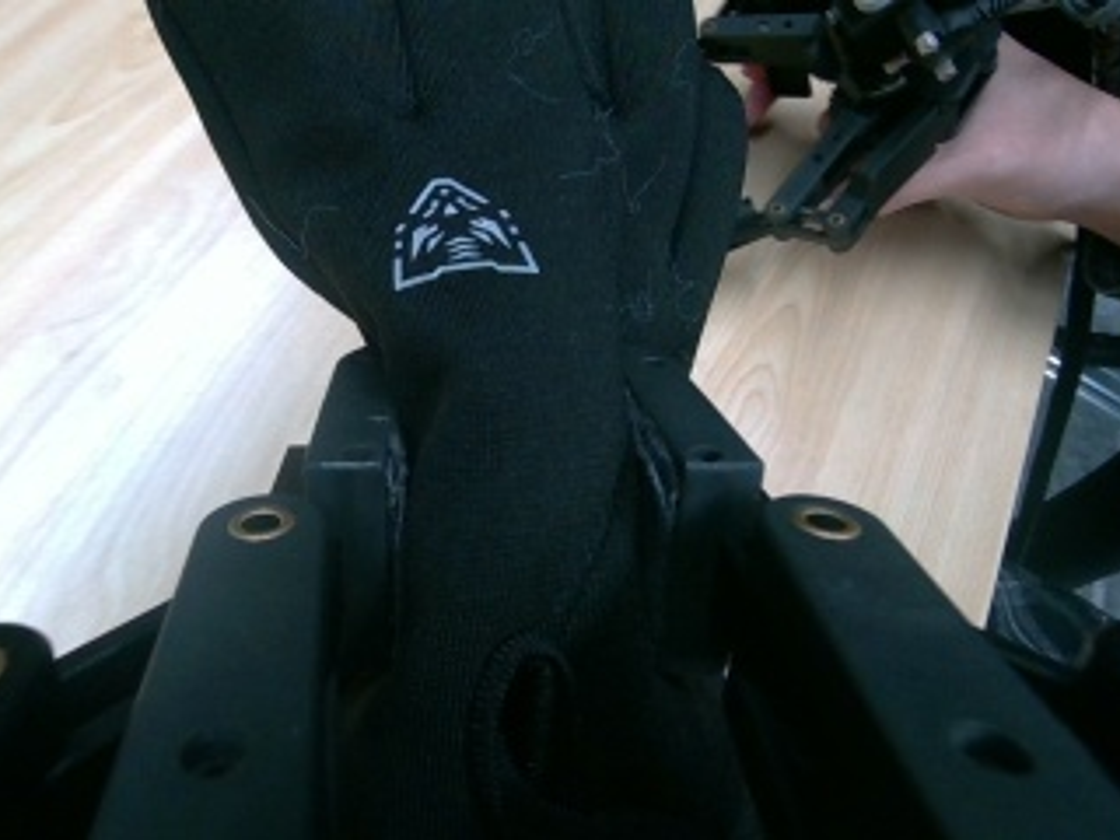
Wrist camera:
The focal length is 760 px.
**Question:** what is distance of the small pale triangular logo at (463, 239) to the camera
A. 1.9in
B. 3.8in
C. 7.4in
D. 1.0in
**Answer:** B.

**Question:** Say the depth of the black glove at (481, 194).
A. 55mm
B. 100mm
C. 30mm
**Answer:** B.

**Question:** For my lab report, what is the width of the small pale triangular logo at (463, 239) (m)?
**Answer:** 0.015m

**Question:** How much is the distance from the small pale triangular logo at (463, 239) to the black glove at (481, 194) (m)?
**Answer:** 0.007m

